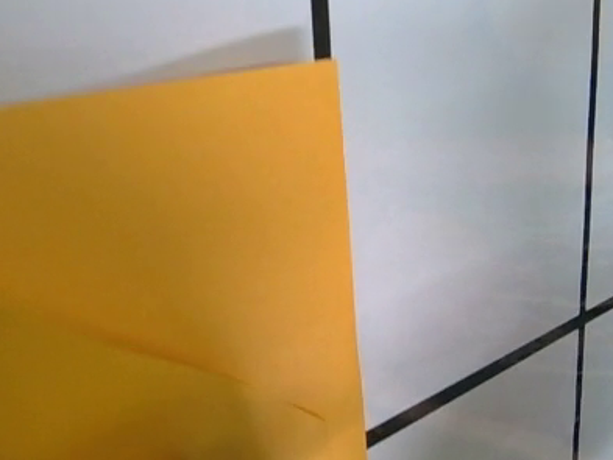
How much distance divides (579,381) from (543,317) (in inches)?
1.37

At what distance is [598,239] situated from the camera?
0.18 m

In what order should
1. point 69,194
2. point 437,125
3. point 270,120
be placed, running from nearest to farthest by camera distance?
point 69,194 < point 270,120 < point 437,125

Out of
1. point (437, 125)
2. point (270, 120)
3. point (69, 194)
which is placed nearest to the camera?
point (69, 194)

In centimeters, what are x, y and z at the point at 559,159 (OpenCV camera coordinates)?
(6.3, -1.7, 16.4)

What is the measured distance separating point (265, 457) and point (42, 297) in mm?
48

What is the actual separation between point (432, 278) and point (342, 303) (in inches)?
1.11

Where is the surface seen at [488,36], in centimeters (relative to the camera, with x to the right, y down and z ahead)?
(3.8, -4.0, 13.6)

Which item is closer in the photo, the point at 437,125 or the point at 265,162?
the point at 265,162

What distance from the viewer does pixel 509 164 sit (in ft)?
0.48

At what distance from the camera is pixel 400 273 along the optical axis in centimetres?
12.3

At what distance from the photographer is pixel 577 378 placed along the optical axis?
0.19 m

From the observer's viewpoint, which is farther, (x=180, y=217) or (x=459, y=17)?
(x=459, y=17)

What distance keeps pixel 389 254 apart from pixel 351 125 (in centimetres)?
2.6

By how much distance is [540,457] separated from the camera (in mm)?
174

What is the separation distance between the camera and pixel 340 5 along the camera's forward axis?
10.5 centimetres

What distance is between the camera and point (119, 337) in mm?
79

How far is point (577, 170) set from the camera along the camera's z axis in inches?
6.74

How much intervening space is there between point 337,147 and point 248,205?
0.85 inches

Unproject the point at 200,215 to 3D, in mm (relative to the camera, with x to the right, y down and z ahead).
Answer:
(-15, -2, 87)

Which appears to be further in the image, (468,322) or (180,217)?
(468,322)

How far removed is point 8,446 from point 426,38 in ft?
0.33

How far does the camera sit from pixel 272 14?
0.10 metres
